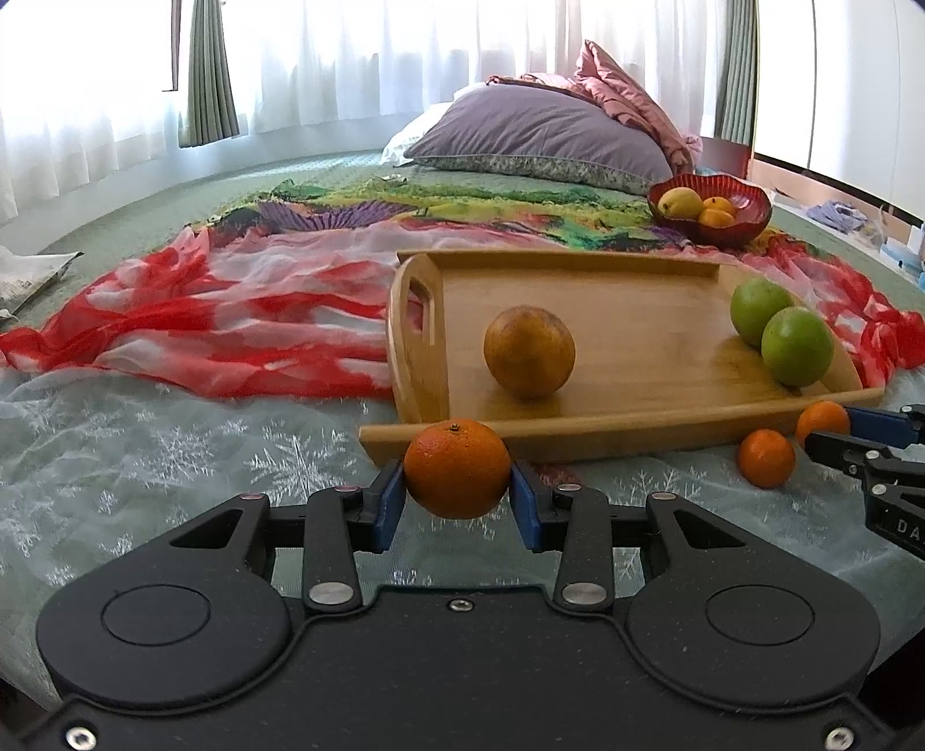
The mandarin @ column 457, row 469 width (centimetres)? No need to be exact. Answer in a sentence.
From the image, the width of the mandarin @ column 457, row 469 is estimated at 3 centimetres.
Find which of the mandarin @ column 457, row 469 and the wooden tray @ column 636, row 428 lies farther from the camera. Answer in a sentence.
For the mandarin @ column 457, row 469 versus the wooden tray @ column 636, row 428, the deeper object is the wooden tray.
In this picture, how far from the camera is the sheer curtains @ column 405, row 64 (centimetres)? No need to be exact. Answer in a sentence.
The distance from the camera to the sheer curtains @ column 405, row 64 comes out to 135 centimetres.
